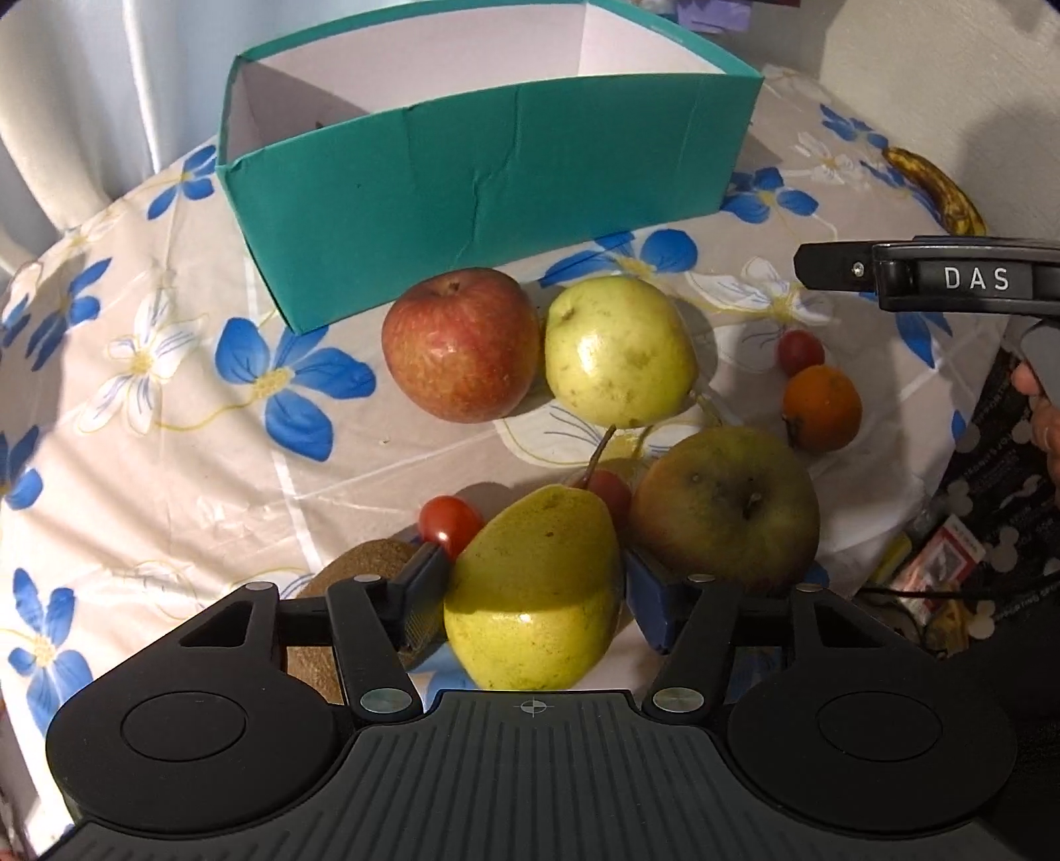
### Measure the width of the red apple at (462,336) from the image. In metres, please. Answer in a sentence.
For the red apple at (462,336), the width is 0.060m.

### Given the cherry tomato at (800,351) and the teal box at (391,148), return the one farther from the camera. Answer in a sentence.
Seen from the camera, of the cherry tomato at (800,351) and the teal box at (391,148) the further one is the cherry tomato.

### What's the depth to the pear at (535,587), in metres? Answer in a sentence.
The distance from the camera to the pear at (535,587) is 0.121m.

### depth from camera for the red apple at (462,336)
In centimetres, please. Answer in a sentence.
The red apple at (462,336) has a depth from the camera of 17.0cm.

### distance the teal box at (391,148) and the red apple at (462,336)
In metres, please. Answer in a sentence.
The 3D distance between the teal box at (391,148) and the red apple at (462,336) comes to 0.087m.

